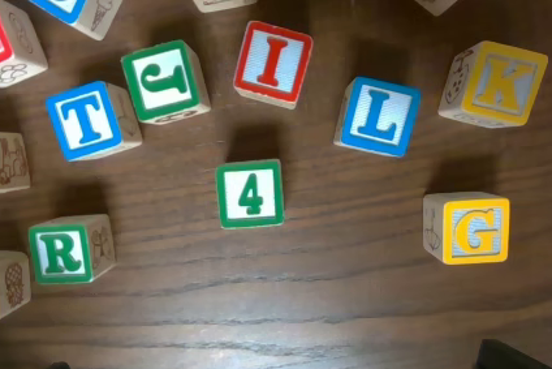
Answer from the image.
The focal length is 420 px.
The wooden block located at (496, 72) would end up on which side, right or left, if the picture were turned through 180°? left
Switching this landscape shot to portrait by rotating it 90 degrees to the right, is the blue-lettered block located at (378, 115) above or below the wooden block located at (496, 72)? above
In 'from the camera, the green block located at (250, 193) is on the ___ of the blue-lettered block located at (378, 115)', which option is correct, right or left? left
